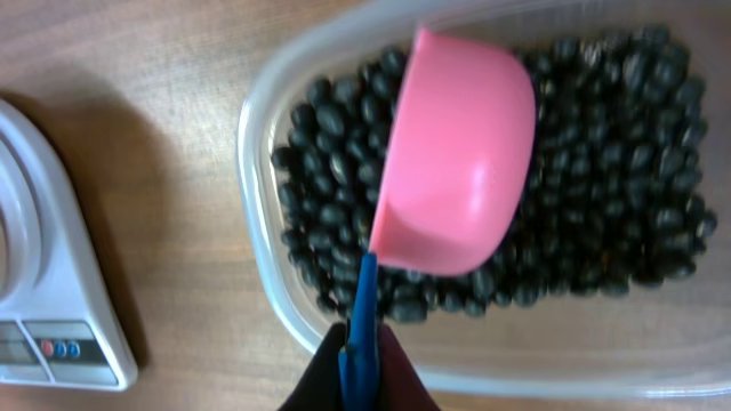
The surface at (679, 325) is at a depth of 16.2 centimetres.
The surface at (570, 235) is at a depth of 13.7 centimetres.
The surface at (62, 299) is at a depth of 24.3 centimetres.
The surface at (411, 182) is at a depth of 11.1 centimetres.
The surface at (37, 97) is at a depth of 23.7 centimetres.
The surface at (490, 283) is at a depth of 13.7 centimetres.
